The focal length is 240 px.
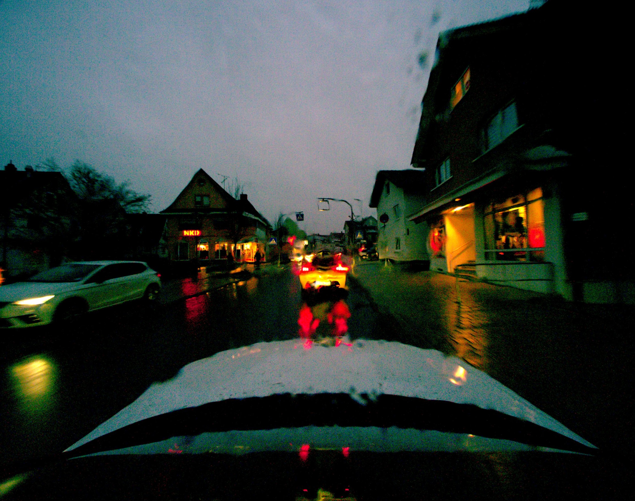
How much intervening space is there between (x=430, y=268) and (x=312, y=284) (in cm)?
929

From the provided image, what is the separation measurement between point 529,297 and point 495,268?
2.47 meters

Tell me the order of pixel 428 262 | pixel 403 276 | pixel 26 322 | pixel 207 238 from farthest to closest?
1. pixel 207 238
2. pixel 428 262
3. pixel 403 276
4. pixel 26 322

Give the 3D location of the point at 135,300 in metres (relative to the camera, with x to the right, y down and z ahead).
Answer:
(-5.75, 1.57, 7.33)

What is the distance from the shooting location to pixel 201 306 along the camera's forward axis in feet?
23.6

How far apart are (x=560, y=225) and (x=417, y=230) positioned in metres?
13.0

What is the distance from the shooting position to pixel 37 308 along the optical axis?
193 inches

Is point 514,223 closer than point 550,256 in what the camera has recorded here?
No

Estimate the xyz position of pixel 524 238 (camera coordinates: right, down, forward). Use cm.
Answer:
(602, -32, 707)

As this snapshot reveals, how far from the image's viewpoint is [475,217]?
9.03 meters

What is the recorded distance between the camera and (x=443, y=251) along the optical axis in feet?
41.1

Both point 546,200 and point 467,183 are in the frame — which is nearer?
point 546,200

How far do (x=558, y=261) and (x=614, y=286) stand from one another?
1396mm

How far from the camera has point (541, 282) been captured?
6483 millimetres

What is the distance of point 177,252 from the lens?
30673mm

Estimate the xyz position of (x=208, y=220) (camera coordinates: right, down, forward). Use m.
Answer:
(-15.35, -3.82, 32.03)

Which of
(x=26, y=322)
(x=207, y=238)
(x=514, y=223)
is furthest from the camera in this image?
(x=207, y=238)

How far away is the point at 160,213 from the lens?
101ft

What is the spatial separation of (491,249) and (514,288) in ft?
6.13

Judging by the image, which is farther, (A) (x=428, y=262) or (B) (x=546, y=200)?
(A) (x=428, y=262)

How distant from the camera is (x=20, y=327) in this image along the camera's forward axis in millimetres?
4925

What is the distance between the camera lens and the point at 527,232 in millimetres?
6956

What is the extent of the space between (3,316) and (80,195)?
38.6ft
